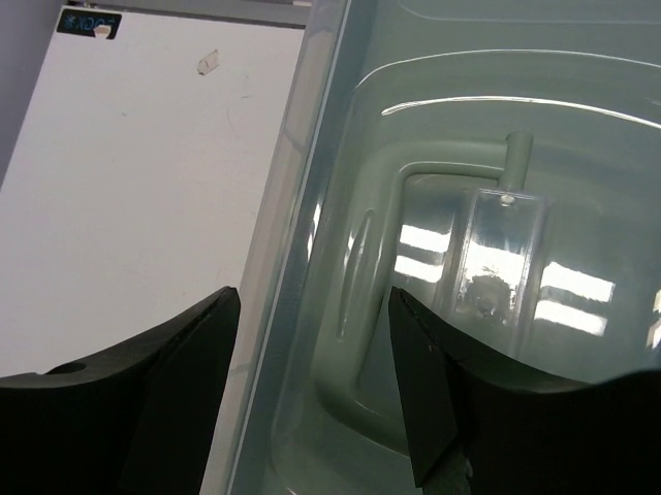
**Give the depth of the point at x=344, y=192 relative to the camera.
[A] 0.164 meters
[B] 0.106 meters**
A

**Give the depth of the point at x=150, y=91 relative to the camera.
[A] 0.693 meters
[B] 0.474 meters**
B

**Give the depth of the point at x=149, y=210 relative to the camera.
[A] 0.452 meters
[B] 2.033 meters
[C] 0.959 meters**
A

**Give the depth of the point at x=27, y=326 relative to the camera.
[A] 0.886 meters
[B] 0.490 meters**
B

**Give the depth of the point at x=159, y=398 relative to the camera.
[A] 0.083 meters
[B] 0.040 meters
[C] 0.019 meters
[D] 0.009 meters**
A

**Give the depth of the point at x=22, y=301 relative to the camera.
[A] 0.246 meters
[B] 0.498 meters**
B

